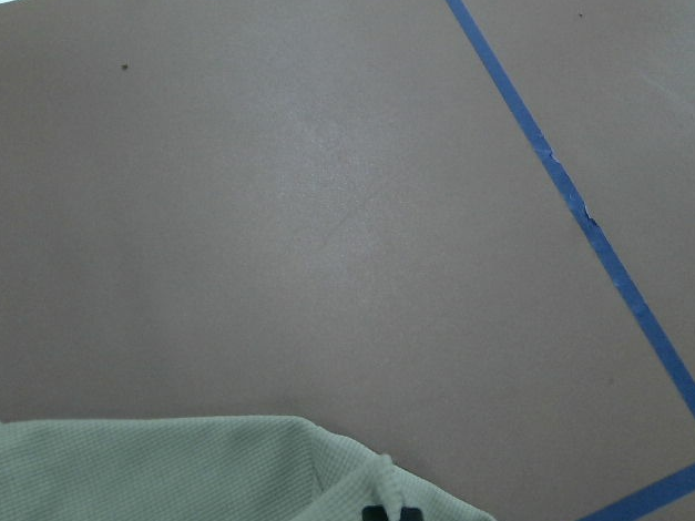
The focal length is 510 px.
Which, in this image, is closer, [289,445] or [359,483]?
[359,483]

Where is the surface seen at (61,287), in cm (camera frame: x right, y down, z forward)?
(-14.4, 1.4, 25.9)

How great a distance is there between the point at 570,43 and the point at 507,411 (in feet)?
0.784

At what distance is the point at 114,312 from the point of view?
10.01 inches

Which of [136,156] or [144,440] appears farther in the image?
[136,156]

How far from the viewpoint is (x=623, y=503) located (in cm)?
22.9

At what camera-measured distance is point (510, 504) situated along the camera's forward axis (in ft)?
0.747

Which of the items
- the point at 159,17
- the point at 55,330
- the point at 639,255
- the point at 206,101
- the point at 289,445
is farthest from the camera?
the point at 159,17

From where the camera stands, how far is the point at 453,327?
0.843ft

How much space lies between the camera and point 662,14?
0.343 m

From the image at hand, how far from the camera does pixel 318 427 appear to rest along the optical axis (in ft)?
0.750

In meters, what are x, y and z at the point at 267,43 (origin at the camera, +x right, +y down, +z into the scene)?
(-0.050, -0.136, 0.323)

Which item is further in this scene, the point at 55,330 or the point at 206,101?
the point at 206,101

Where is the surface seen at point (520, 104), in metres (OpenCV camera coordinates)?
(0.105, -0.094, 0.311)

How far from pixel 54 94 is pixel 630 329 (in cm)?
34.6

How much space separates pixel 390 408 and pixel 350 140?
15.2 centimetres

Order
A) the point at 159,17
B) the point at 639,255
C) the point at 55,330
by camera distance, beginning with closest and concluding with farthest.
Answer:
the point at 55,330 < the point at 639,255 < the point at 159,17

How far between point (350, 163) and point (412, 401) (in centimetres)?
13.5

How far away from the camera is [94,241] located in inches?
10.56

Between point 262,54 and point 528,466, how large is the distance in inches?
10.78

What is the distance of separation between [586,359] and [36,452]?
10.20 inches

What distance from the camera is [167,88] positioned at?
1.008ft

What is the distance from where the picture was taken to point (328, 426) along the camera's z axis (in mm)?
236
